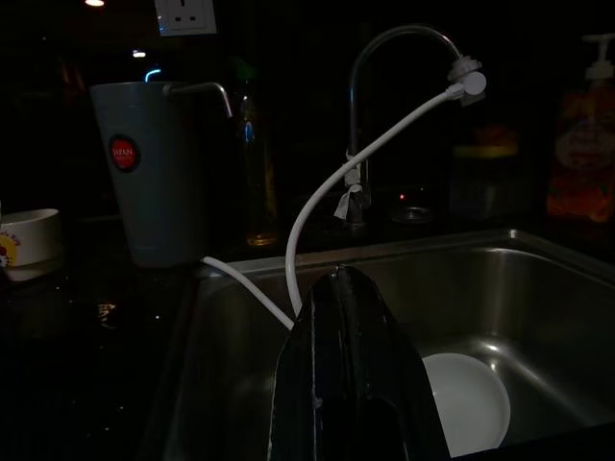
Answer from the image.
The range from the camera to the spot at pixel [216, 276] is 55.6 cm.
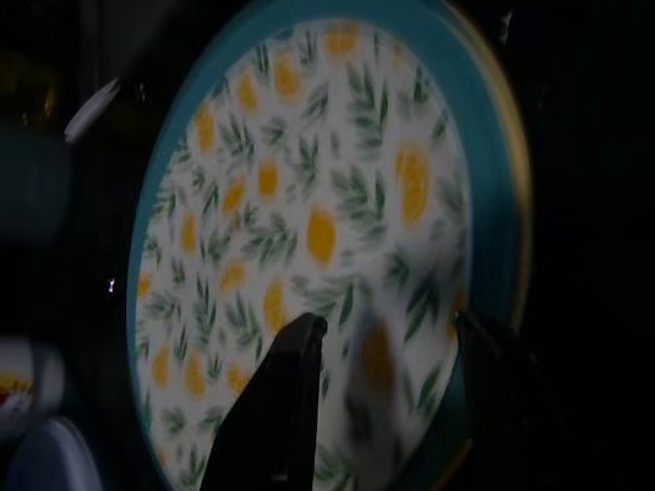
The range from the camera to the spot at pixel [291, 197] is 17.7 cm.
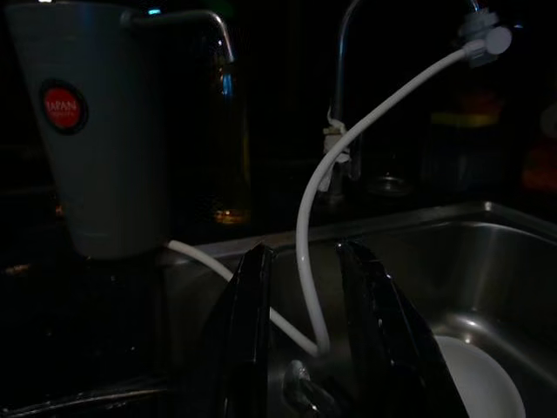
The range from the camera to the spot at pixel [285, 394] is 47.4 cm.
